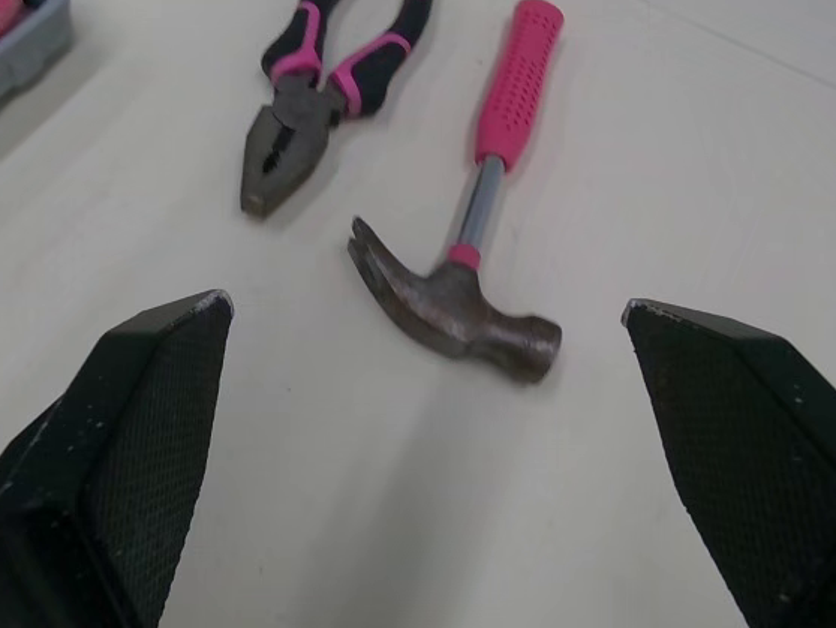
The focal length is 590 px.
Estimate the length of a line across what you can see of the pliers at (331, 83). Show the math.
Physical size ≈ 4.6 cm
Endpoints: (271, 45), (376, 112)
Apparent size = √((376 − 271)² + (112 − 45)²) = 125 px
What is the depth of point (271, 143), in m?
0.194
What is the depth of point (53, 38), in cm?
20.0
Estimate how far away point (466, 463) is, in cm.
16.3
